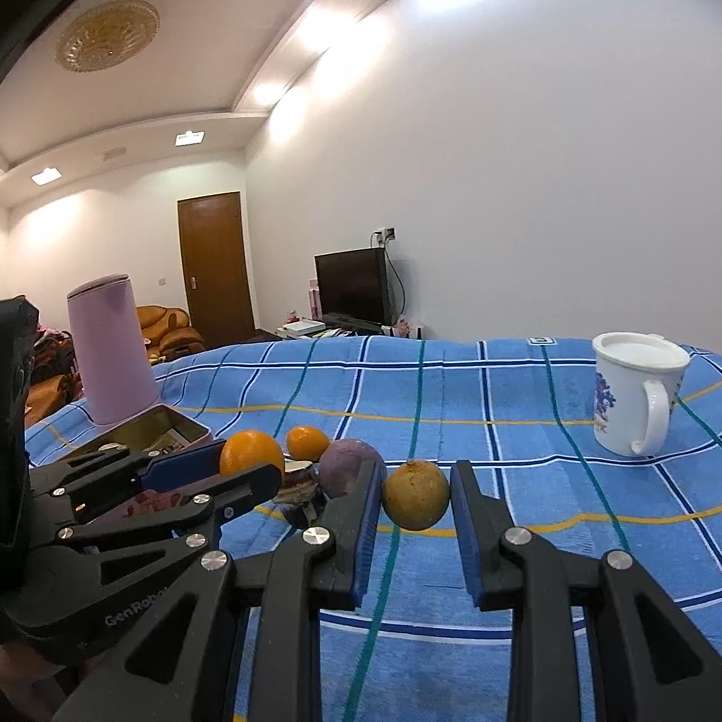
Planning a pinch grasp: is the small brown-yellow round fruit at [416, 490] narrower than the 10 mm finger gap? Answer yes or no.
no
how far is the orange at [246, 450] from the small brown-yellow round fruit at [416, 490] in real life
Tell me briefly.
That's roughly 96 mm.
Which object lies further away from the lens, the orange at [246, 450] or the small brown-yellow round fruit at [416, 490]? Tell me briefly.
That's the orange.
